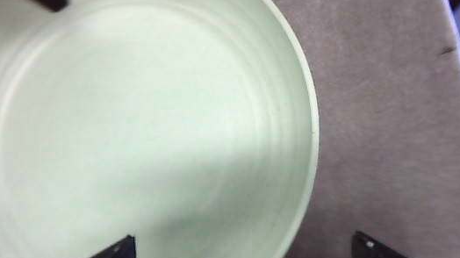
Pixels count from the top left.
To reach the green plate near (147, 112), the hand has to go left.
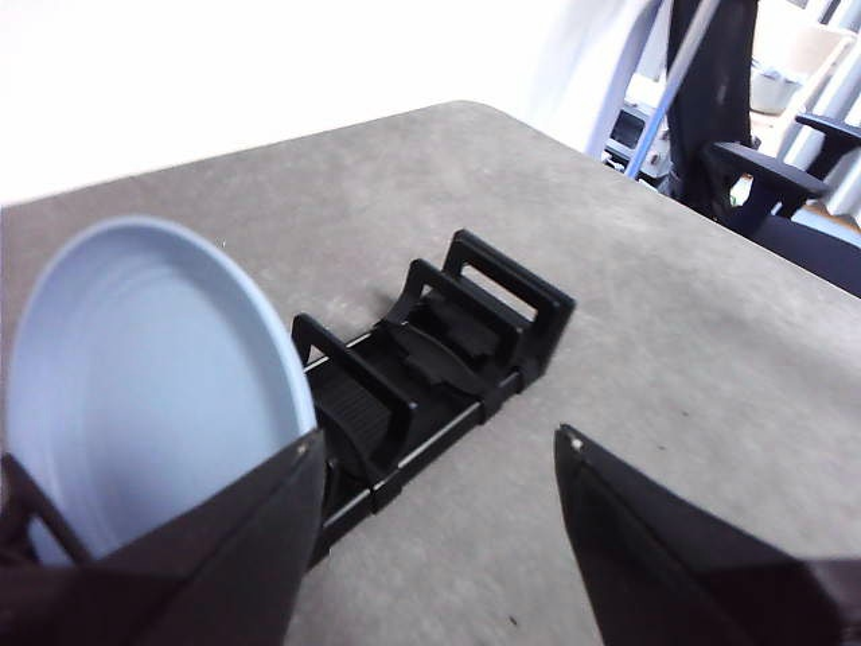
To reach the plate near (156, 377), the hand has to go left.
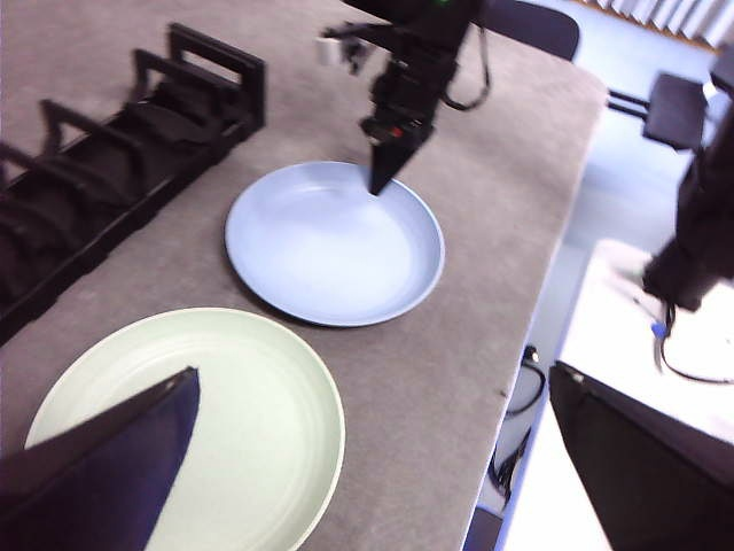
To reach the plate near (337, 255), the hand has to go left.
